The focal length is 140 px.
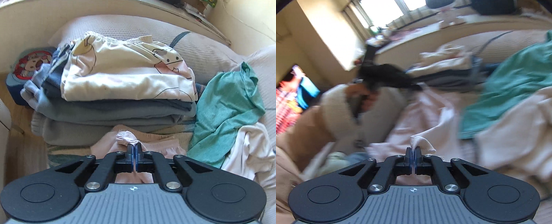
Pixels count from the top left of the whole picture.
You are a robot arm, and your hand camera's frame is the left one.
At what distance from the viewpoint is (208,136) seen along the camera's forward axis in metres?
0.292

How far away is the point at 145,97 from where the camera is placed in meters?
0.203

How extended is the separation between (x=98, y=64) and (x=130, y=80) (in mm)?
61

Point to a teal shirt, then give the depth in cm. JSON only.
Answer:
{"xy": [228, 109], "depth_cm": 34.5}

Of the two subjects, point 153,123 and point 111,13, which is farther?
point 111,13

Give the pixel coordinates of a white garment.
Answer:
[250,149]

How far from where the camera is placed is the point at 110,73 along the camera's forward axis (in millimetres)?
201

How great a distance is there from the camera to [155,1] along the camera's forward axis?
22.39 inches

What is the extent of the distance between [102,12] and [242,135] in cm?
68.7

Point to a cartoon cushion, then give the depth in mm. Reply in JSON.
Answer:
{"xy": [33, 65], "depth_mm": 443}

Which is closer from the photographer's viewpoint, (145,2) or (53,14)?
(53,14)

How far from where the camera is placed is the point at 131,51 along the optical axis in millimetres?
214

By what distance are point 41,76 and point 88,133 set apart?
0.140 metres

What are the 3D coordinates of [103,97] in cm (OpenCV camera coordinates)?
(-4.7, -2.0, 18.3)

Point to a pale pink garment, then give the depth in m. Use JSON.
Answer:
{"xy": [155, 145], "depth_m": 0.228}

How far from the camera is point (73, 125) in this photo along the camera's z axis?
8.29 inches

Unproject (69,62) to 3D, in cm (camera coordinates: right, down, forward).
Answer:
(-10.9, -8.1, 19.0)

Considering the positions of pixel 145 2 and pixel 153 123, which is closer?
pixel 153 123

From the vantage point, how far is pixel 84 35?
0.196 m

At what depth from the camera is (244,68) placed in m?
0.378

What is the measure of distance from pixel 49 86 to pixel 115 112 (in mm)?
111
